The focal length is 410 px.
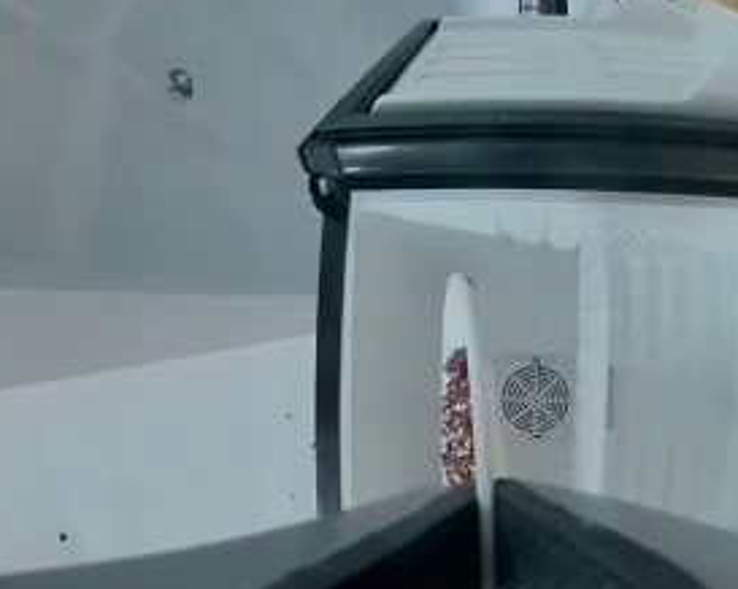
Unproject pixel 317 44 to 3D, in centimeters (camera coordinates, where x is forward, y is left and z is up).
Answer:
(403.4, 65.4, 261.1)

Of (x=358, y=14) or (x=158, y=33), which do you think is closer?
(x=158, y=33)

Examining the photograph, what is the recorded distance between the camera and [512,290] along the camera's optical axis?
45.1cm

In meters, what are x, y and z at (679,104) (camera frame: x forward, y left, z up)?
(0.202, -0.198, 0.131)

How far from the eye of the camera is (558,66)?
0.33 m

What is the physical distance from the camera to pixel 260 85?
3.46 metres

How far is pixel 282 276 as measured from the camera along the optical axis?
396.9 centimetres

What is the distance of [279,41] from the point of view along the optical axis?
11.661 feet

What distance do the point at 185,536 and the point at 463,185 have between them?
3.71m

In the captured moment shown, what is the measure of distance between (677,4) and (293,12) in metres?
4.22

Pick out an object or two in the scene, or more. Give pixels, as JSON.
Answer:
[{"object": "plate", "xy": [458, 347]}]

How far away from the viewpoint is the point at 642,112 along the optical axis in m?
0.21

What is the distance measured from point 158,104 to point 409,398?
299.9 centimetres

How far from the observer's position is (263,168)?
363.8 cm

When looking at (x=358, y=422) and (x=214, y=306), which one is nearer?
(x=358, y=422)

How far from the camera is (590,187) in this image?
0.804ft

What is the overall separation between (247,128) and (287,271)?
1.35 metres

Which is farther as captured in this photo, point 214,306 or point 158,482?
point 158,482
